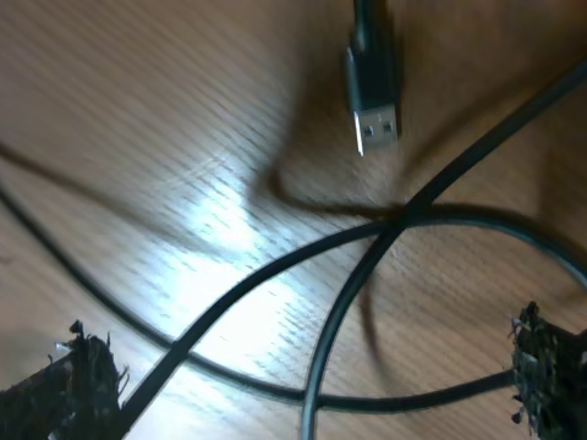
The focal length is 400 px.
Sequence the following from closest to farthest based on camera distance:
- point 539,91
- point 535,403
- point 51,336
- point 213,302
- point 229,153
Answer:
1. point 535,403
2. point 539,91
3. point 229,153
4. point 213,302
5. point 51,336

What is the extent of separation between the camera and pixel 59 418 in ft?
0.252

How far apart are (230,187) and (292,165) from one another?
23mm

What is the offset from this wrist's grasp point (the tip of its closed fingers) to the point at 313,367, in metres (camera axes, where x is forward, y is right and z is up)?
(0.058, 0.006, -0.023)

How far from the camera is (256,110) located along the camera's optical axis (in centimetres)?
12.4

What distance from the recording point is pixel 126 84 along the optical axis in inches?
5.03

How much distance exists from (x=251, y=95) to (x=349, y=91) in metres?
0.030

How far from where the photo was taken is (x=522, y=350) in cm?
9.0

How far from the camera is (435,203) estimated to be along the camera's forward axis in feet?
0.405

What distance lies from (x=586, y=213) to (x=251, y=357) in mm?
127

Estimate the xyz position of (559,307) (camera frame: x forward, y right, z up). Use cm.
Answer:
(12.9, 8.9, -2.9)

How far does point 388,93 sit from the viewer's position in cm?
10.9

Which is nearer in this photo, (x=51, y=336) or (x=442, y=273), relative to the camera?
(x=442, y=273)

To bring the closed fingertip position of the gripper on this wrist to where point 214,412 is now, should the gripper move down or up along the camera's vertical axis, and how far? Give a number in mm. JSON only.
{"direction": "down", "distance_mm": 49}

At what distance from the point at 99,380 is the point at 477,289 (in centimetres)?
11.4

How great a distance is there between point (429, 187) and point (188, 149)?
0.079 m

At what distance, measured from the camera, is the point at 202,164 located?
0.133 m

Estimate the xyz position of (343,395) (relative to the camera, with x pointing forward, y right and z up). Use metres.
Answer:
(0.157, 0.020, -0.070)

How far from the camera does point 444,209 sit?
12.4cm

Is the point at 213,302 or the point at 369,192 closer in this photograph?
the point at 369,192

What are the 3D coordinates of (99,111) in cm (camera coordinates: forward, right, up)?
(13.3, -6.4, 3.6)

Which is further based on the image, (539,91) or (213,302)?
(213,302)

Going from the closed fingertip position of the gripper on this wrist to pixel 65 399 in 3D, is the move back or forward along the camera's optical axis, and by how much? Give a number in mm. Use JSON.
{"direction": "back", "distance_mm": 17}

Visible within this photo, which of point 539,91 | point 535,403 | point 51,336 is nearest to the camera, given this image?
point 535,403

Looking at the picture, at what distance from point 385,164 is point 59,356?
6.44 inches

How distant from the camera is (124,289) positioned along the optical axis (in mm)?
158

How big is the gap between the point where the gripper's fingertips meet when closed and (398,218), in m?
0.057
